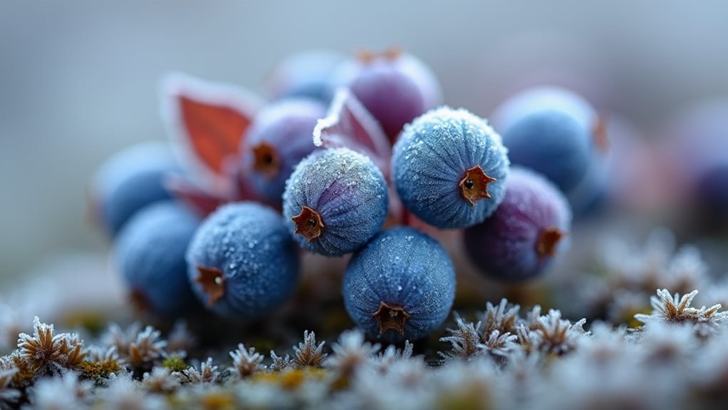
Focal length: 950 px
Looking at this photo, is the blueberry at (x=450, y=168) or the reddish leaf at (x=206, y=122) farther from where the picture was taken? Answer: reddish leaf
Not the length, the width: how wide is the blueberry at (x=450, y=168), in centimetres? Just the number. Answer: 1.2
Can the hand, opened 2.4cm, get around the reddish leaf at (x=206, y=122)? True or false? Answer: True.
